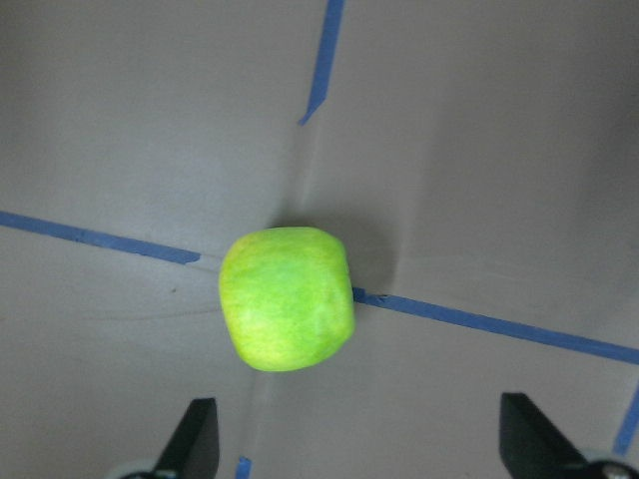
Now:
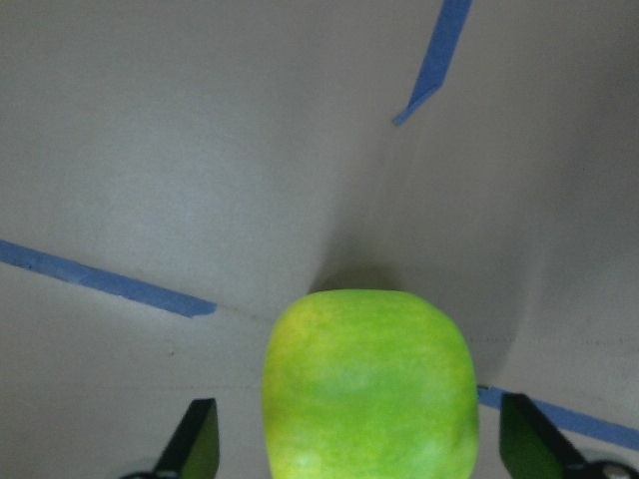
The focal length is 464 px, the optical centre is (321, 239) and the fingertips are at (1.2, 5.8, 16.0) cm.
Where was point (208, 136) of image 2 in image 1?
[183, 143]
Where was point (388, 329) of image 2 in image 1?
[289, 240]
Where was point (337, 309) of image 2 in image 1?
[261, 234]
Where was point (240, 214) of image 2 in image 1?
[209, 192]
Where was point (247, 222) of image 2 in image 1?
[214, 197]
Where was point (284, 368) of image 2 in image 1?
[229, 266]
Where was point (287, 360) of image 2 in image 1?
[231, 262]
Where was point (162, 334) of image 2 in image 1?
[166, 277]
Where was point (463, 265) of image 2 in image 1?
[356, 213]
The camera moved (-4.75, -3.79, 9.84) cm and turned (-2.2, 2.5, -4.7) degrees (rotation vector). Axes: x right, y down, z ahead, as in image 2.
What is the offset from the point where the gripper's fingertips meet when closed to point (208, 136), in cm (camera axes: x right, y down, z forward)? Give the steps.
Match in image 1: (183, 143)
Lens distortion: small
With the camera's turn undone = (183, 143) rotated by (2.2, -2.5, 4.7) degrees = (169, 111)
Shift in x = 169 - 208 = -39 px
Pixels from centre = 169 - 321 = -152 px
Depth = (focal length × move right - pixels from centre × move ahead) / shift = (464 × (-4.75) - (-152) × 9.84) / (-39) = (-2204 - (-1495.68)) / (-39) = -708.32 / (-39) = 18.2 cm
Right of the camera = (x - centre x) × depth / focal length = (208 - 321) × 18.2 / 464 = -4.4 cm
Down from the camera = (y - centre y) × depth / focal length = (136 - 239) × 18.2 / 464 = -4.0 cm
Offset = (right, down, depth) - fingertips = (-4.4, -4.0, 18.2) - (1.2, 5.8, 16.0) = (-5.6, -9.8, 2.2) cm
If I closed now, would that point be between the fingertips? no
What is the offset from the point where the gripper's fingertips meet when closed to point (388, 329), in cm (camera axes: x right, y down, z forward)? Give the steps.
Match in image 1: (289, 240)
Lens distortion: small
With the camera's turn undone = (289, 240) rotated by (2.2, -2.5, 4.7) degrees = (269, 219)
Shift in x = 269 - 388 = -119 px
Pixels from centre = 269 - 321 = -52 px
Depth = (focal length × move right - pixels from centre × move ahead) / shift = (464 × (-4.75) - (-52) × 9.84) / (-119) = (-2204 - (-511.68)) / (-119) = -1692.32 / (-119) = 14.2 cm
Right of the camera = (x - centre x) × depth / focal length = (388 - 321) × 14.2 / 464 = 2.1 cm
Down from the camera = (y - centre y) × depth / focal length = (329 - 239) × 14.2 / 464 = 2.8 cm
Offset = (right, down, depth) - fingertips = (2.1, 2.8, 14.2) - (1.2, 5.8, 16.0) = (0.9, -3.0, -1.8) cm
If I closed now, would that point be between the fingertips? no
